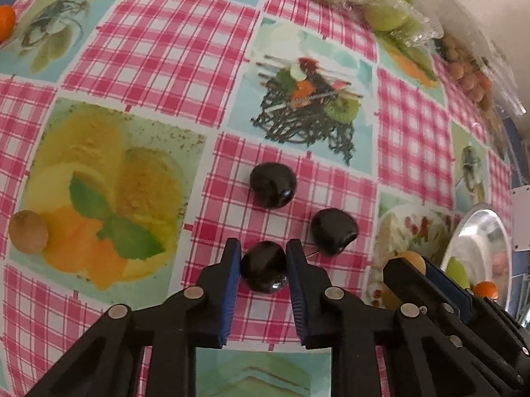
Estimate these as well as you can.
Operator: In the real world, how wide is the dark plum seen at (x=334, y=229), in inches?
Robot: 1.0 in
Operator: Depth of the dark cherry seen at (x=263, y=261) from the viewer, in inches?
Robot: 4.6 in
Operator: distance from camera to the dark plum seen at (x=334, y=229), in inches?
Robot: 5.4 in
